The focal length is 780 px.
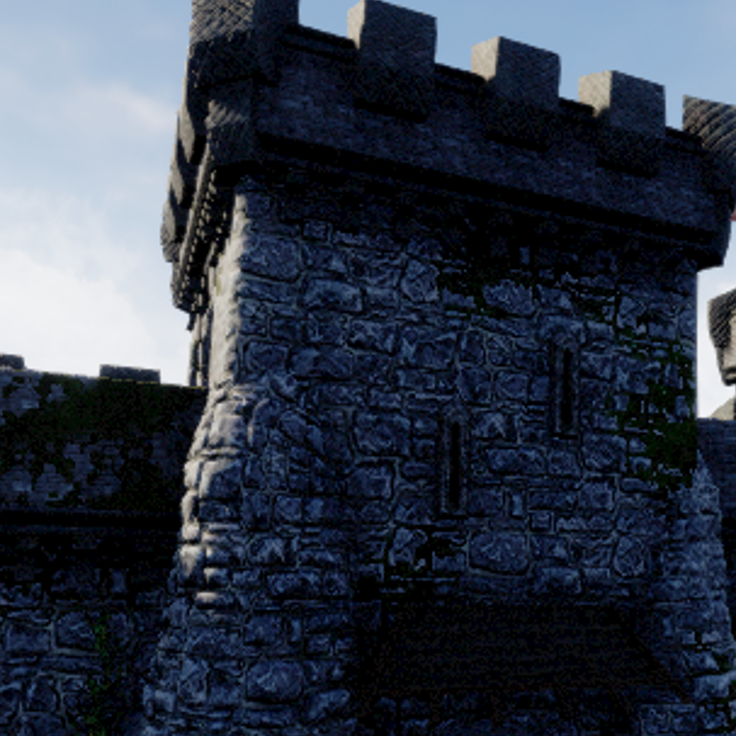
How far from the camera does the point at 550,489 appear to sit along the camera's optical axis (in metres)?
14.6

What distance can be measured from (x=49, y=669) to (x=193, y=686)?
4.29m

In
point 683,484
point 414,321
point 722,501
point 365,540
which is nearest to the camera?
point 365,540

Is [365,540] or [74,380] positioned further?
[74,380]

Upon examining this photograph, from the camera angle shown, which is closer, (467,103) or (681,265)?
(467,103)

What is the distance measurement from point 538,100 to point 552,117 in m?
0.43

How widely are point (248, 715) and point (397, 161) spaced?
31.5ft

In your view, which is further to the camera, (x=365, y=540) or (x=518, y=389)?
(x=518, y=389)

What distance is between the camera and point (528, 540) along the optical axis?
47.0ft

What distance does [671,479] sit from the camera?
15497 millimetres

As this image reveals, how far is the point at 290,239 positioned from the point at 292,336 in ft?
5.68

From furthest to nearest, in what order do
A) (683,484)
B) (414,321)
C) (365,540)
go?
(683,484) → (414,321) → (365,540)

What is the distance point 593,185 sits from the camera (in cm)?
1558

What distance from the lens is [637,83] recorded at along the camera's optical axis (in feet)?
51.5

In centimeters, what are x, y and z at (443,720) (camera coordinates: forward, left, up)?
(1324, -136, -624)

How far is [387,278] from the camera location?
1444 centimetres

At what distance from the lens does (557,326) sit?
15.3 meters

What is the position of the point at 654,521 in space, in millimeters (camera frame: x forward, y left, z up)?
(15211, -5888, -3125)

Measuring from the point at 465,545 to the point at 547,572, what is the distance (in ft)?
5.92

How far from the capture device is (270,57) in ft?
45.2

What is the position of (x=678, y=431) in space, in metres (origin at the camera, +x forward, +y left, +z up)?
(15.76, -6.58, -1.33)

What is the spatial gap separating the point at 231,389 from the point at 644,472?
836 centimetres

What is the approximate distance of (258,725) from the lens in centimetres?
1144
